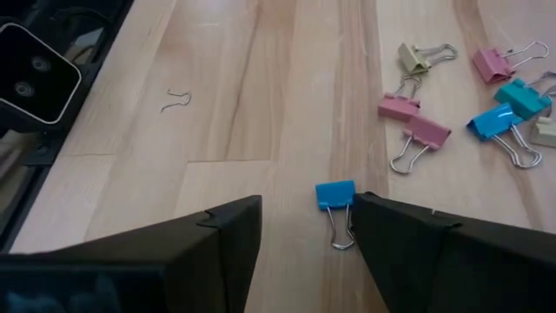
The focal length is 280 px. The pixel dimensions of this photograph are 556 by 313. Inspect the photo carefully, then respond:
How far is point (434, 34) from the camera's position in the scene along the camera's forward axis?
12.7 centimetres

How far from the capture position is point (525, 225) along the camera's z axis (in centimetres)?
9.0

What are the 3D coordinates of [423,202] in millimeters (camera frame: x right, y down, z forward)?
(52, 16, 100)

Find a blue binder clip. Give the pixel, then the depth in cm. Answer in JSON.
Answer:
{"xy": [334, 196], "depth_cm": 10.6}

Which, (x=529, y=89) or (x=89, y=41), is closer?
(x=529, y=89)

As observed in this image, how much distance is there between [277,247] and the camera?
4.15 inches

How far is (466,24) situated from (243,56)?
0.10 meters

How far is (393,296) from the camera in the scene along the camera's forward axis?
0.256 feet

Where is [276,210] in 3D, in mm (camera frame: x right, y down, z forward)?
(-1, 21, 111)

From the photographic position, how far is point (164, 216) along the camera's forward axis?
4.77 inches

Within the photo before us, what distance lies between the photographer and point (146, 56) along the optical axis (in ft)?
0.55

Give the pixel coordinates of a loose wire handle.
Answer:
[175,100]

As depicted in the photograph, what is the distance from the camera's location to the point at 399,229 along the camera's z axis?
75 mm

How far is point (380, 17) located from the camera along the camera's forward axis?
13.8 cm

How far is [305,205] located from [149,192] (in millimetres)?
72

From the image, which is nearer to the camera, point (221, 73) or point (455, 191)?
point (455, 191)

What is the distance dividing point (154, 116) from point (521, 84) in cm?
16.1

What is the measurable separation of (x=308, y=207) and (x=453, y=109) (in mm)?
69

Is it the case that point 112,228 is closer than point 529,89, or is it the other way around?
point 529,89
